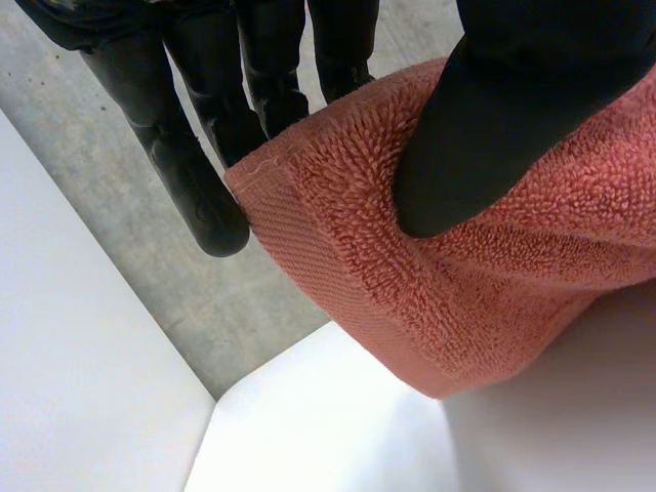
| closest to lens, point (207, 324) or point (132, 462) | Point (132, 462) |
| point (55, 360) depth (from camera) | 40.9 cm |
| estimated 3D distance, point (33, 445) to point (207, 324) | 32.8 cm |
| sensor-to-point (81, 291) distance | 51.3 cm |
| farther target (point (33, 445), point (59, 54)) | Point (59, 54) |
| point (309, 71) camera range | 62.3 cm |
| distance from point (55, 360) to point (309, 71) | 51.1 cm |
